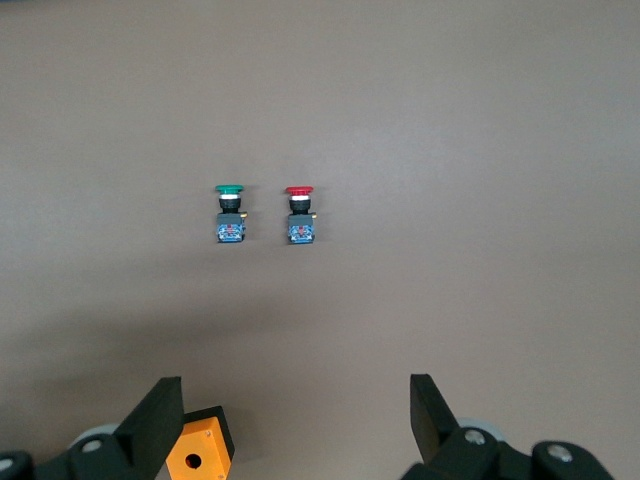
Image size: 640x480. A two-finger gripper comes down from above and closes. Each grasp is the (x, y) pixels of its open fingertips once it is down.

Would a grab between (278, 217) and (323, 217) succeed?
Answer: Yes

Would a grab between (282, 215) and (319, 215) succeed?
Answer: Yes

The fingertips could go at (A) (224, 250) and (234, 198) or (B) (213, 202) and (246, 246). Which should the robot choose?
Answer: B

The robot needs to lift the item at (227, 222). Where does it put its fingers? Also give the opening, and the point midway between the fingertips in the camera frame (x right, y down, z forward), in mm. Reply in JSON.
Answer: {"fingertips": [[213, 212], [254, 213]], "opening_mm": 57, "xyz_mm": [-124, -40, 544]}

